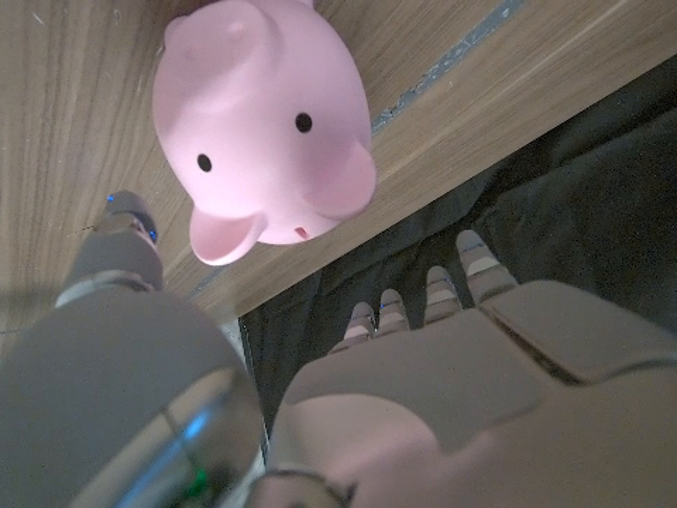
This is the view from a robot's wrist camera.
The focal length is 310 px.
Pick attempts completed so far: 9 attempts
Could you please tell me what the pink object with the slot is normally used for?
Saving coins
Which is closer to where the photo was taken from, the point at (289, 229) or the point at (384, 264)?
The point at (289, 229).
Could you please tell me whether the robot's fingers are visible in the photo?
Yes, several of the robot's fingers are visible.
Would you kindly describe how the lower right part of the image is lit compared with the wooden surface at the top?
The background at the right is much darker, while the wooden surface at the top is more brightly lit.
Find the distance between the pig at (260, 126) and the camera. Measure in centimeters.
13.4 centimeters.
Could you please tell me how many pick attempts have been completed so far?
So far, 9 pick attempts have been completed.
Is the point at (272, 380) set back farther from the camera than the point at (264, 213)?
Yes.
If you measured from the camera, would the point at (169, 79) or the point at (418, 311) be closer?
The point at (169, 79).
